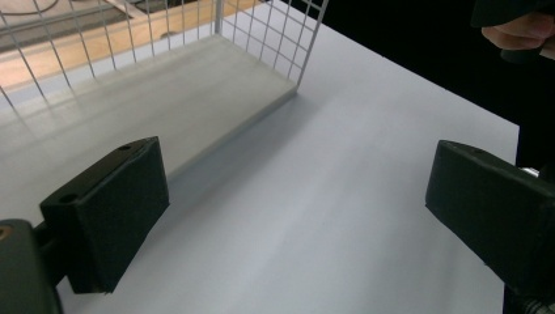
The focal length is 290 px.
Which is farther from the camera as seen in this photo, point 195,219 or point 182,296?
point 195,219

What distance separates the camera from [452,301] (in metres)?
0.25

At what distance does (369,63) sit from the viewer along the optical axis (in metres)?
0.49

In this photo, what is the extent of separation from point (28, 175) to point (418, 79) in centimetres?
54.4

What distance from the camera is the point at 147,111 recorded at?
291 mm

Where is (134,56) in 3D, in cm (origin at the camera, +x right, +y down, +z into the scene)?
(-16.5, -11.6, 32.5)

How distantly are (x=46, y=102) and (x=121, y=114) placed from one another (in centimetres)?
6.7

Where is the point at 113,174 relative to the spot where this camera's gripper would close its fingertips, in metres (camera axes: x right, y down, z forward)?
(-0.049, 0.002, -0.044)

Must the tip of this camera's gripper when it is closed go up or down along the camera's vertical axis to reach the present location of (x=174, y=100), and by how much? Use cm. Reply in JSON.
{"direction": "up", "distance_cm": 6.5}

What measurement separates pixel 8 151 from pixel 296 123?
275 mm

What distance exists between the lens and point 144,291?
0.663 ft

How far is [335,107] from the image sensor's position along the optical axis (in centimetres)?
39.3

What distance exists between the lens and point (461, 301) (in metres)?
0.25

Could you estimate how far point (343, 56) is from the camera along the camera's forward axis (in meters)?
0.49

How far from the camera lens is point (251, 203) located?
10.55 inches

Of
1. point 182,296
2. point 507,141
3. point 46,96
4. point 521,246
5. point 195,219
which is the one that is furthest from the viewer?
point 507,141

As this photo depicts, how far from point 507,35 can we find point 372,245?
0.21 m

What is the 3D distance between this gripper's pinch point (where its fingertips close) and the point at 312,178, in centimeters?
19.5

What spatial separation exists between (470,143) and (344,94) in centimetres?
19.3

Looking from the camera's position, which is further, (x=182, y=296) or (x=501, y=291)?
(x=501, y=291)

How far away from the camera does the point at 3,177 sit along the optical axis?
0.22 m

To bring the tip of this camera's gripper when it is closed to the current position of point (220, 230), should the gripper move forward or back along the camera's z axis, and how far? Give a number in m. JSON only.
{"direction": "forward", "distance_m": 0.132}

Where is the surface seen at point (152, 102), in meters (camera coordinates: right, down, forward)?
(-0.133, -0.058, 0.301)

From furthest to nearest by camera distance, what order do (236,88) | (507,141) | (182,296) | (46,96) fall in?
(507,141)
(236,88)
(46,96)
(182,296)

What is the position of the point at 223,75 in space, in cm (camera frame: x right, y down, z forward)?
(-6.9, -10.3, 35.8)

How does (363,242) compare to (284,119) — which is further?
(284,119)
